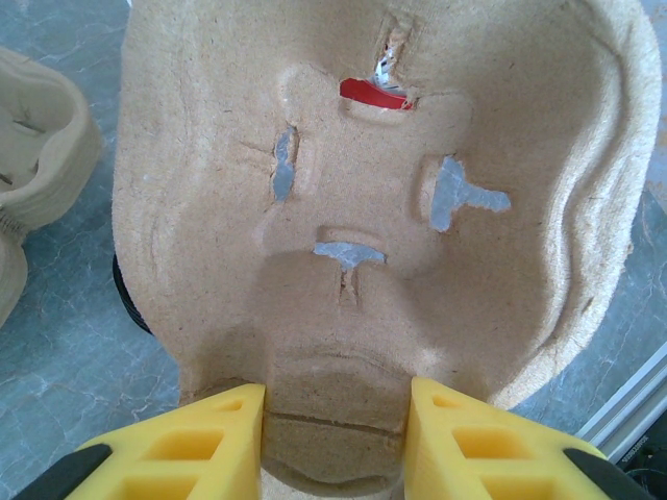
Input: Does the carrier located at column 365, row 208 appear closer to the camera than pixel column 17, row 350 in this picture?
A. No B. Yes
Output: B
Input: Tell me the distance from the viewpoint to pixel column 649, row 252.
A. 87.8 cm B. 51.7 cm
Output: B
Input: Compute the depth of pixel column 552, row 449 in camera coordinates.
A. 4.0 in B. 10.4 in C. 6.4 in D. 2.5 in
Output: D
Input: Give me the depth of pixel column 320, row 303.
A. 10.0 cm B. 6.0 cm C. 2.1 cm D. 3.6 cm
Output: A
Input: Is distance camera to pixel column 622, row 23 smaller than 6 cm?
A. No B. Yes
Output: A
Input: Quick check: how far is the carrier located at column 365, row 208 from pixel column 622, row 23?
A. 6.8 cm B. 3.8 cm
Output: A
